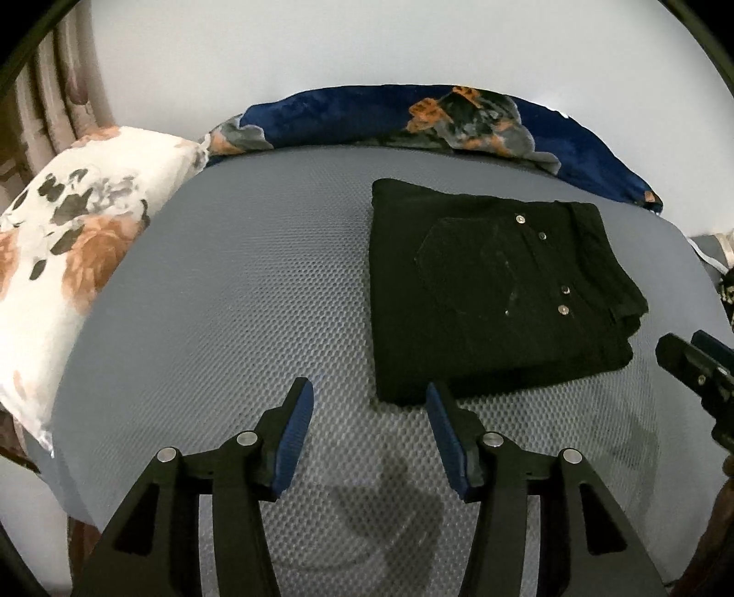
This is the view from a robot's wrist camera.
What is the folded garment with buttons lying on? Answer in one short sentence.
The folded garment is lying on the grey mattress.
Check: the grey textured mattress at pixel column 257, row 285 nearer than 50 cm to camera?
Yes
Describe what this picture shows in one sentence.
A robot gripper is held over a grey textured mattress with a folded dark garment on it, with floral fabrics around its edges.
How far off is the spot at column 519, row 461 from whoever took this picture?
Roughly 6.4 cm
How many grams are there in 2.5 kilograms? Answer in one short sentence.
There are 2500 grams in 2.5 kilograms.
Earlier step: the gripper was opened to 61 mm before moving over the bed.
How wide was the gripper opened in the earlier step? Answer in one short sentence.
The gripper was opened to 61 mm.
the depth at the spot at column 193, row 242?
Roughly 30.6 cm
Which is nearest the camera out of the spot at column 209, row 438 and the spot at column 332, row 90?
The spot at column 209, row 438
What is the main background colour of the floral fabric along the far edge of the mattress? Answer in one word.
Blue
